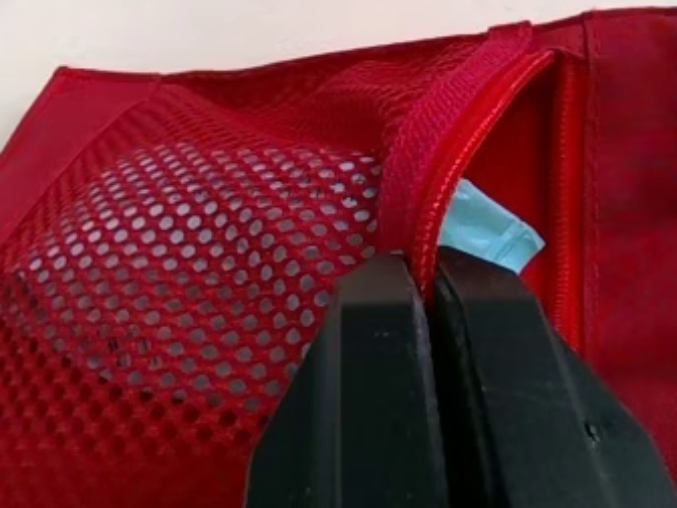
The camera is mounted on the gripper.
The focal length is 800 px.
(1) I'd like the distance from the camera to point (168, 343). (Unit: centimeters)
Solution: It's roughly 12.0 centimeters from the lens.
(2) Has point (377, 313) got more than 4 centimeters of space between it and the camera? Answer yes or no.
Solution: Yes
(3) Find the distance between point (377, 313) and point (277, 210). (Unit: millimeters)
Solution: Straight line: 55 millimeters.
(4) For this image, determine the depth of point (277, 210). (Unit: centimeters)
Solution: Somewhere near 12.5 centimeters.
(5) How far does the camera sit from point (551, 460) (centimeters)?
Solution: Looks like 6.1 centimeters.
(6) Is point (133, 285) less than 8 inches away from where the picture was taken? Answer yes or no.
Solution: Yes
